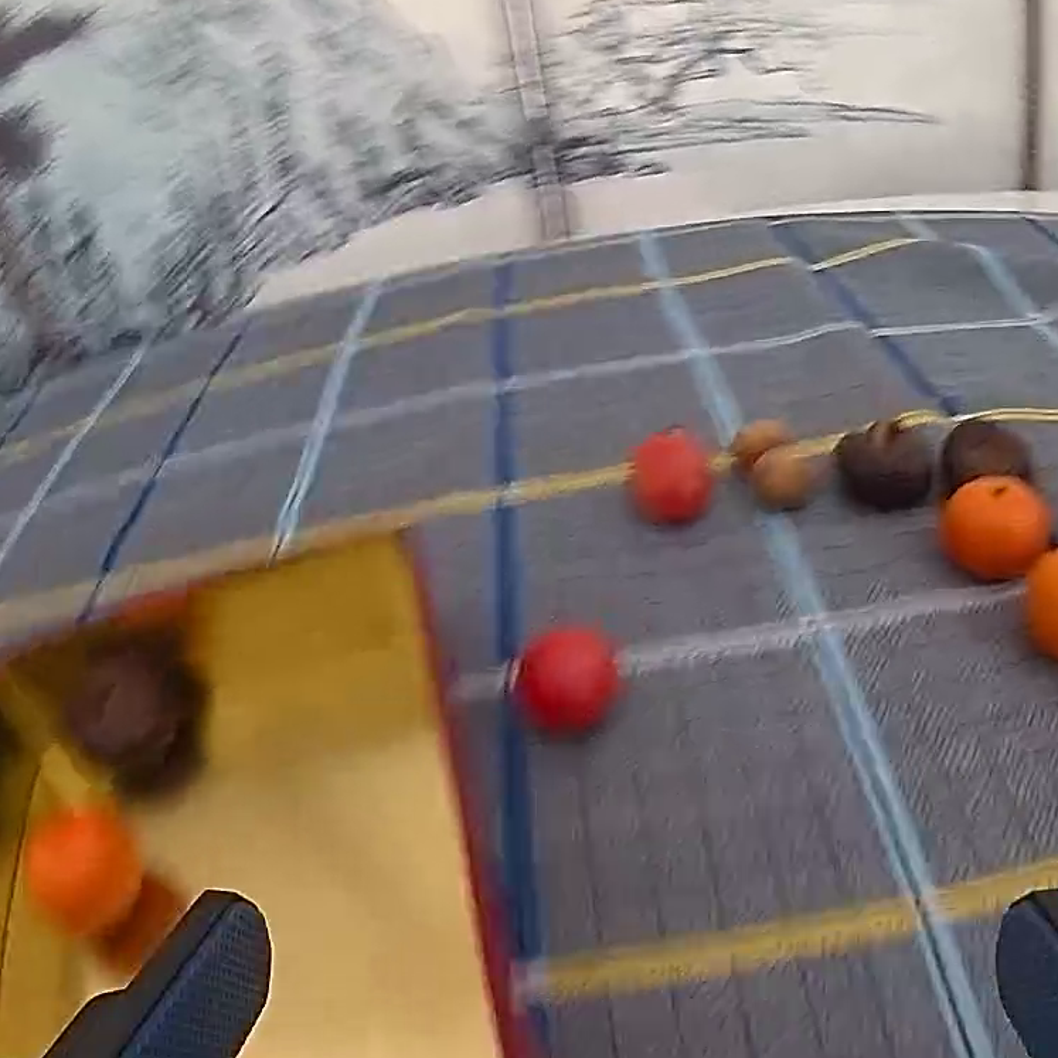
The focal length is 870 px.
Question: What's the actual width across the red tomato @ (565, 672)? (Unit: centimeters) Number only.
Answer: 3.1

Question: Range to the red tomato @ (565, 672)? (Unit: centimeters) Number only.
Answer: 24.8

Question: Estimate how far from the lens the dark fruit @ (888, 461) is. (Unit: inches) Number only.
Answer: 12.3

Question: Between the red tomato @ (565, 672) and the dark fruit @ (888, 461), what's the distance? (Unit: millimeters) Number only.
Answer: 152

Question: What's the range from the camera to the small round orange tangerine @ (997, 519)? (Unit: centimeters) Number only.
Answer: 27.4

